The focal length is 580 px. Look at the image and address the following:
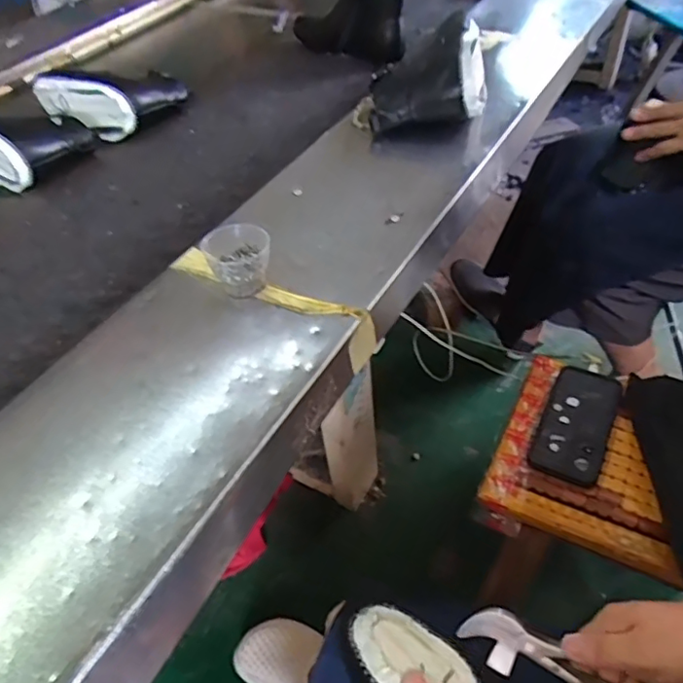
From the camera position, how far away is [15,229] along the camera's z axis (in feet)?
2.504

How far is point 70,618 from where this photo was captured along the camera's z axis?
37.5 cm

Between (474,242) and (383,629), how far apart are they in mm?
1233

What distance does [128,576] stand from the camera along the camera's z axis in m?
0.390

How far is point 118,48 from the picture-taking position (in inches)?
47.63

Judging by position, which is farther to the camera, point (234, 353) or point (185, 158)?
point (185, 158)

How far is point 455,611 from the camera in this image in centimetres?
109.3

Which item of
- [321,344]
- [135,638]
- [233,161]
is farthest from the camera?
[233,161]

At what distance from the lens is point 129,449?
1.501ft

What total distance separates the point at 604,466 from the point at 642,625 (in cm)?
26.7

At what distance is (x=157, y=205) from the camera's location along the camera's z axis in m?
0.769

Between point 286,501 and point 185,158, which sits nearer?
point 185,158

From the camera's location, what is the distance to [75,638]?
36.5 centimetres

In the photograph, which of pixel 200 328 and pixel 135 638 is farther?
pixel 200 328

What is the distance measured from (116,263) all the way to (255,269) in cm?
23.6

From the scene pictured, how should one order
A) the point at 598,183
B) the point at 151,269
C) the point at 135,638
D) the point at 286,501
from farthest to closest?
the point at 286,501, the point at 598,183, the point at 151,269, the point at 135,638

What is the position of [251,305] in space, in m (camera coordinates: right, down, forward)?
(-0.088, -0.035, 0.562)

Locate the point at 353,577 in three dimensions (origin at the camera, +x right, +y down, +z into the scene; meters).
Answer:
(0.023, 0.456, 1.112)

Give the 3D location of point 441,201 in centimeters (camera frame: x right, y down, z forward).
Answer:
(11.6, -16.2, 66.8)

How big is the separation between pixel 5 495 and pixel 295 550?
0.760 meters

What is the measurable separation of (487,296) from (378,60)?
0.594 meters

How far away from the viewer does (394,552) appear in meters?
1.140

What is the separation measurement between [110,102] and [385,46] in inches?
19.09
